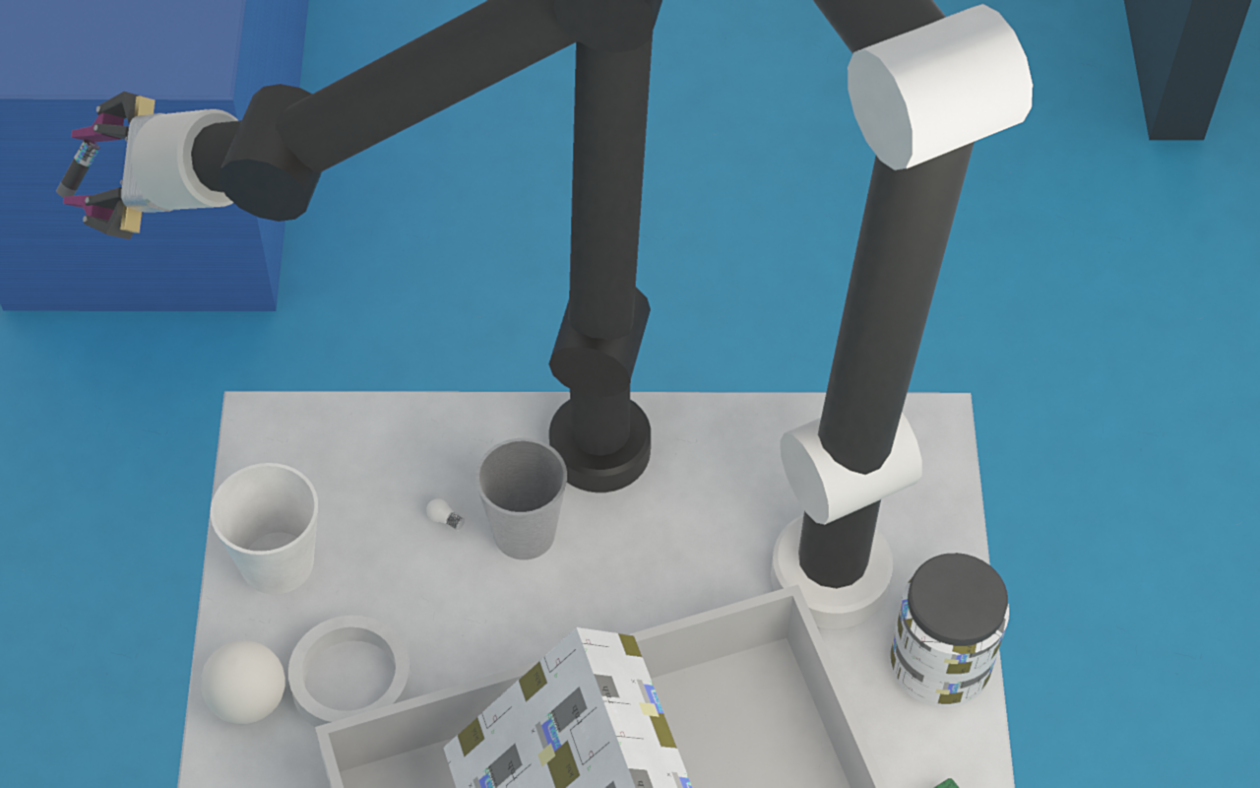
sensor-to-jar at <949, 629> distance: 5.6 ft.
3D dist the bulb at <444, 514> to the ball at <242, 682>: 0.8 ft.
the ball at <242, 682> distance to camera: 5.7 ft.
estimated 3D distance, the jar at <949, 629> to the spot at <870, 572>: 0.4 ft.
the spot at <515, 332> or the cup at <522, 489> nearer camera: The cup at <522, 489>.
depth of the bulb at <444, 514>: 6.2 ft.
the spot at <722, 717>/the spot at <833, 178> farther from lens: The spot at <833, 178>.
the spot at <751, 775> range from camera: 5.8 ft.
